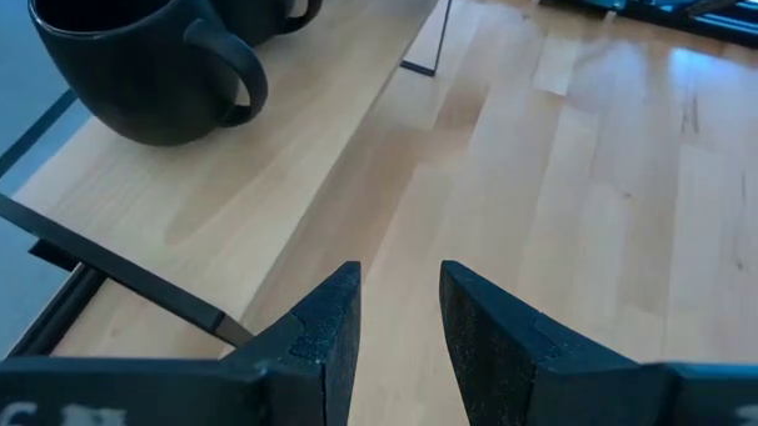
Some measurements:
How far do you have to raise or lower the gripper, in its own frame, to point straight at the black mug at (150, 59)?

up 55mm

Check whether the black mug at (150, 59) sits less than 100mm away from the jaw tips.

no

